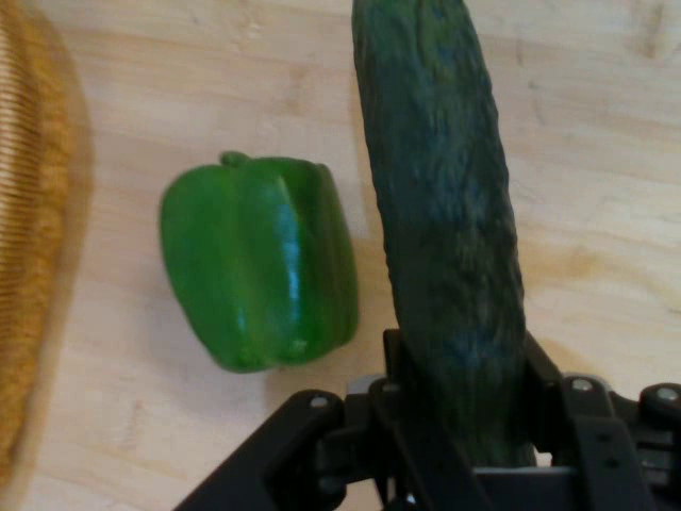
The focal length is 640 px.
Operator: Which of these is closer to the viewer: the long dark green cucumber at <442, 214> or point <332, 274>?
Robot: long dark green cucumber at <442, 214>
Operator: Judging from the image, how far is point <241, 396> from the green bell pepper at <261, 277> in cm? Leave out the unit.
Robot: 8.1
Operator: Could you check if point <329, 39> is closer to the camera than 20 cm?
Robot: No.
Operator: How far away from the viewer does point <503, 363> sit in cm? Leave out the unit.
Robot: 14.6
Operator: What depth does the camera see the wicker basket at <28, 214> at in cm? Leave out the unit.
Robot: 27.4
Operator: How far back from the lens is the green bell pepper at <261, 277> in cm? Leave out the unit.
Robot: 22.8
Operator: what is distance of point <294, 18> to the camera
Give it in cm. Leave out the unit.
Robot: 29.5
